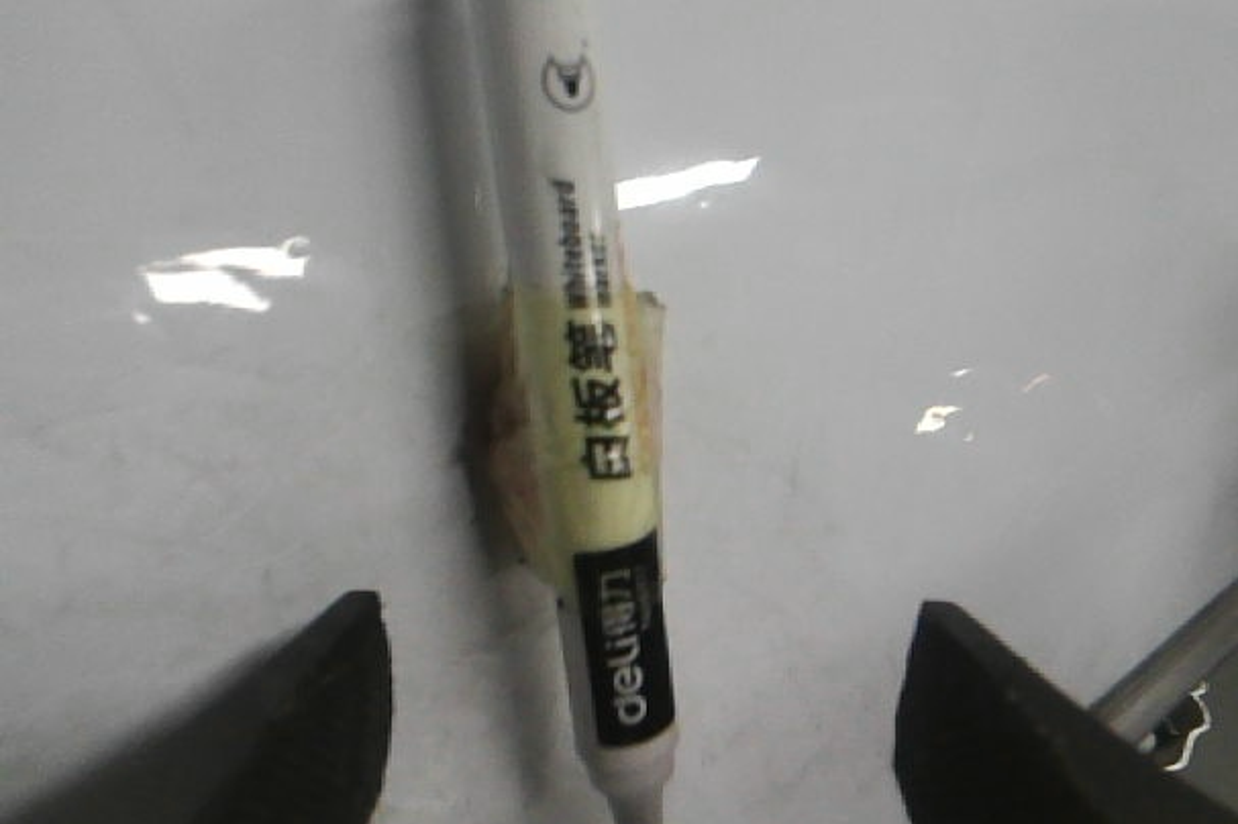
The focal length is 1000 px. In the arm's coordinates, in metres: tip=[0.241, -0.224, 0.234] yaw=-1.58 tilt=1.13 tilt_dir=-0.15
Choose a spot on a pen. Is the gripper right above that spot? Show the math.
Pen: at (582, 349)
Going straight down, the gripper lands at: (577, 766)
Offset right in the image ≈ -0.014 m
Offset up in the image ≈ 0.033 m
Image right, in the arm's axes = (cos(yaw), sin(yaw)) = (cos(-1.58), sin(-1.58)) = (-0.009, -1.000)
Image up, in the arm's axes = (-sin(yaw), cos(yaw)) = (1.000, -0.009)
Move = offset right × image right + offset up × image up = -0.014 × (-0.009, -1.000) + 0.033 × (1.000, -0.009) = (0.033, 0.014) m
Target = tip + move = (0.241, -0.224) + (0.033, 0.014) = (0.274, -0.210) m
Length of the move = √(0.033² + 0.014²) = 0.036 m
Lined up (within 0.02 m)? 0.036 ≥ 0.02, so no
